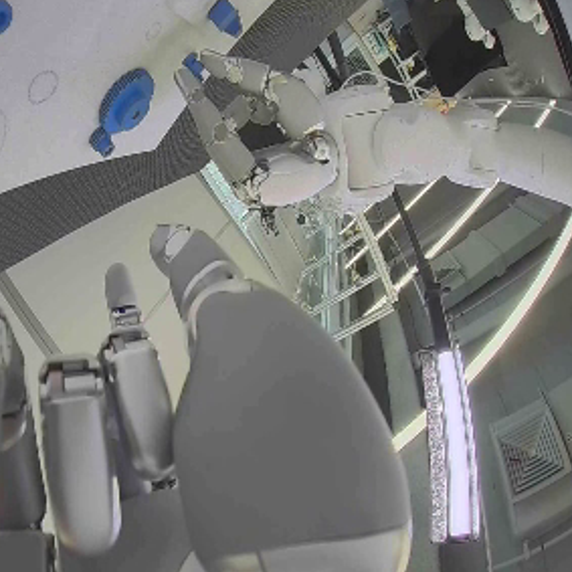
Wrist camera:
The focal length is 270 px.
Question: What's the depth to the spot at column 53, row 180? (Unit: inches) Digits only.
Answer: 8.1

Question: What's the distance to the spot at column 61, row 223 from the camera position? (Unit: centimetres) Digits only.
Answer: 28.4

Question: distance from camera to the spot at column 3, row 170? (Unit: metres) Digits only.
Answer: 0.127

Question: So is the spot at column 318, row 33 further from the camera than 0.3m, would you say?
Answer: yes

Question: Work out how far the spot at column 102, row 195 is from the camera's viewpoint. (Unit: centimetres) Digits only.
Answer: 34.6

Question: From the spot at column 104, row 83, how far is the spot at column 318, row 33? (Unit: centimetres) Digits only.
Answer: 49.9

